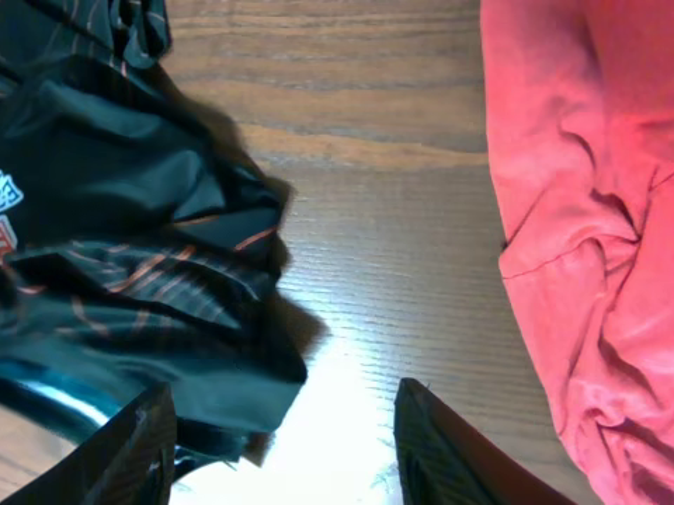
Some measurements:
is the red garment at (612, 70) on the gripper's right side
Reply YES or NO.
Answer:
YES
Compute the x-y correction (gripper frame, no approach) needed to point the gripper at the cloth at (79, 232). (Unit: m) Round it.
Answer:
Left 0.12 m; down 0.03 m
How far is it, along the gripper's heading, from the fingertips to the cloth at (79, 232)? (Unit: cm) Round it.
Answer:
17 cm
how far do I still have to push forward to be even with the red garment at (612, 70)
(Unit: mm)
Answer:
166 mm
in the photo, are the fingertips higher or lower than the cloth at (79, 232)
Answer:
Lower
